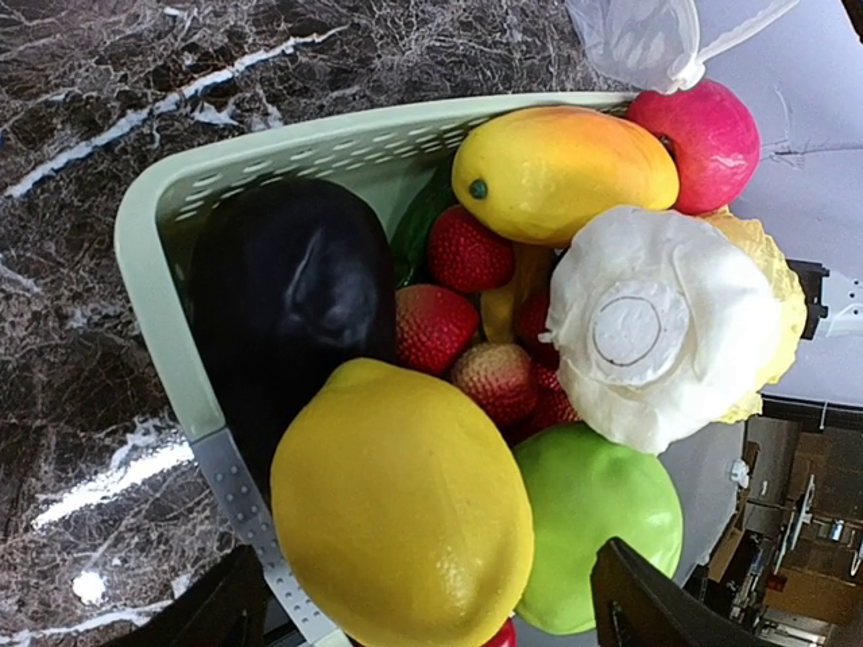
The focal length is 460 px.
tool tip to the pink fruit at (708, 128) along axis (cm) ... 14
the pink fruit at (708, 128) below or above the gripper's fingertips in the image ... above
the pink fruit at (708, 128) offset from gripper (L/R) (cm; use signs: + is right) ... 13
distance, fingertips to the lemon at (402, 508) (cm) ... 2
